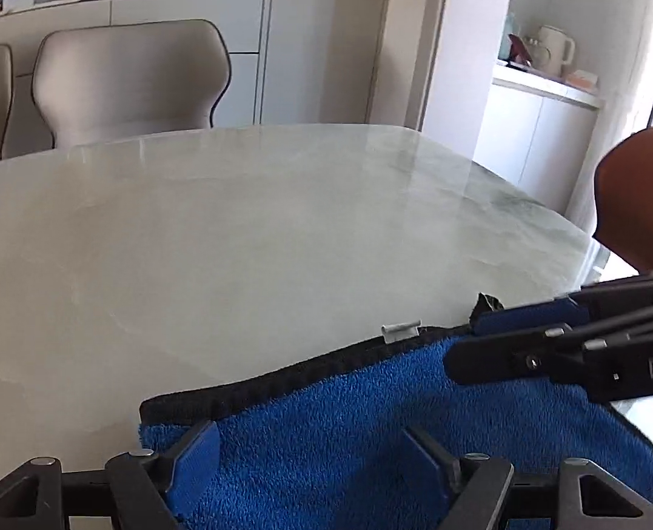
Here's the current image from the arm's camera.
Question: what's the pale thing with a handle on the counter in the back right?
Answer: a kettle or jug

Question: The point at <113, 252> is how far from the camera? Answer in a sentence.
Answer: The camera's distance to the point at <113, 252> comes out to 27.6 cm.

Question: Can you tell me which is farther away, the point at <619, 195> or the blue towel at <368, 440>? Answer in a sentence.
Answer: Between the point at <619, 195> and the blue towel at <368, 440>, the object deeper in the scene is the point at <619, 195>.

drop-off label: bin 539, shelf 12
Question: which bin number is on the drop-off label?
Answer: The drop-off label says bin 539.

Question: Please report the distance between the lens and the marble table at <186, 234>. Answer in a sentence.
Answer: The distance from the camera to the marble table at <186, 234> is 30.3 cm.

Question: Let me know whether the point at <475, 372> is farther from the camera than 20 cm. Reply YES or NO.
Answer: NO.

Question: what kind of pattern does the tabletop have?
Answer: It has a pale, cloudy marble-like pattern with soft veining.

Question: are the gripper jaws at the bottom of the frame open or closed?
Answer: The jaws at the bottom are open, with a wide gap between them.

